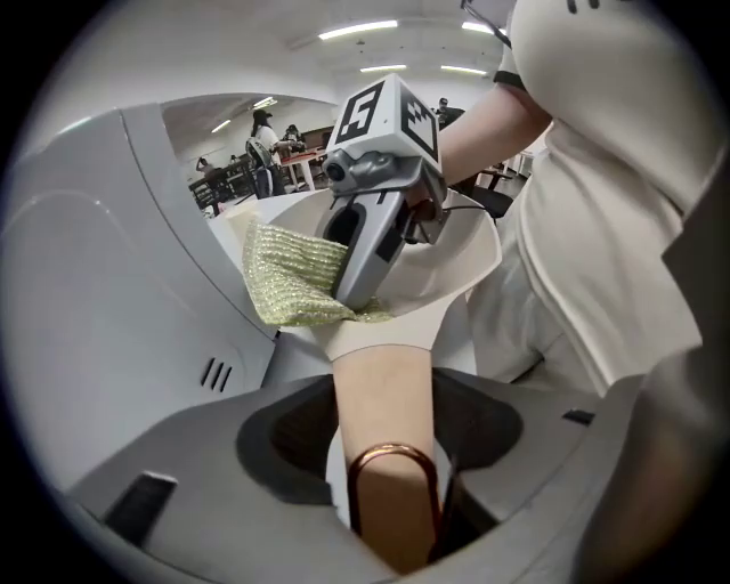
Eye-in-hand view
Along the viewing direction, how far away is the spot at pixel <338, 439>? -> 0.127 meters
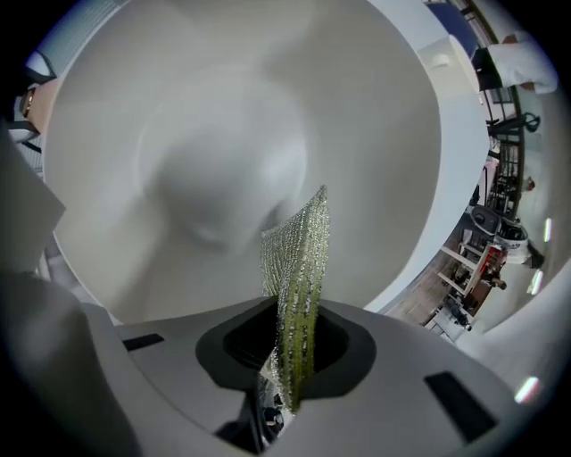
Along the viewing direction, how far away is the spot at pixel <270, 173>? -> 0.140 meters
